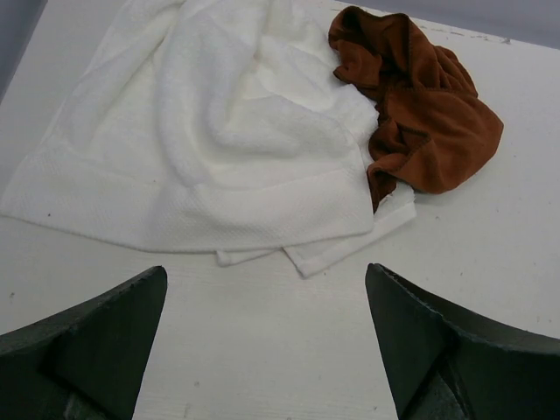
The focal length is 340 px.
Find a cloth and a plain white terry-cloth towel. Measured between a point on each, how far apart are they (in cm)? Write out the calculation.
Cloth: at (311, 258), depth: about 36.9 cm
Plain white terry-cloth towel: at (208, 133), depth: about 37.6 cm
Difference across the image: about 17.8 cm
Depth difference = 37.6 - 36.9 = 0.7 cm
Total distance = sqrt(difference across the image^2 + depth difference^2) = sqrt(17.8^2 + 0.7^2) = 17.8 cm
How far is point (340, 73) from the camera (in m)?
0.426
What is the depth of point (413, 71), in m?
0.419
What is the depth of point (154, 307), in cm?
13.3
